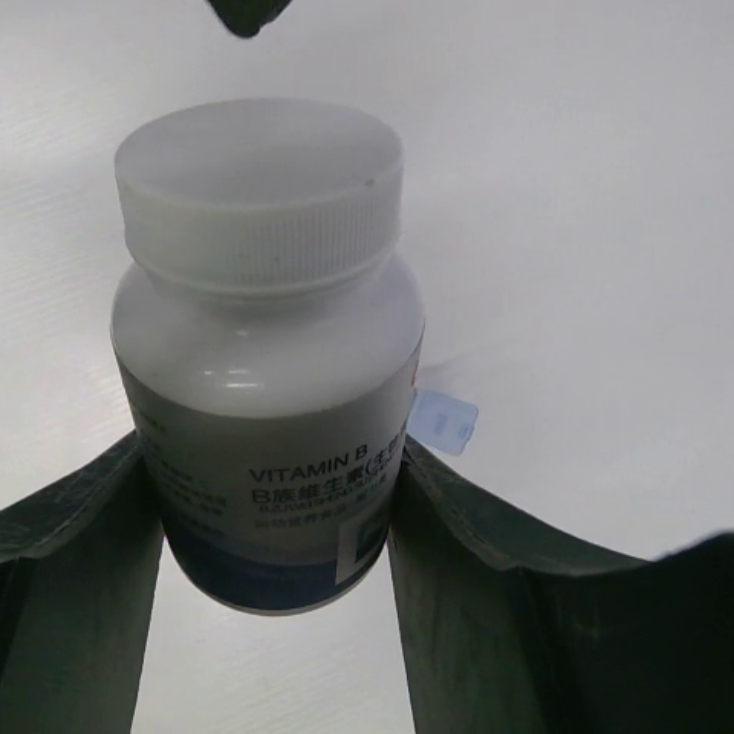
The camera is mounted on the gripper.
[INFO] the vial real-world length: 93 millimetres.
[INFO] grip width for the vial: 47 millimetres.
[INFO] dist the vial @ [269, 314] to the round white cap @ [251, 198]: 16 millimetres.
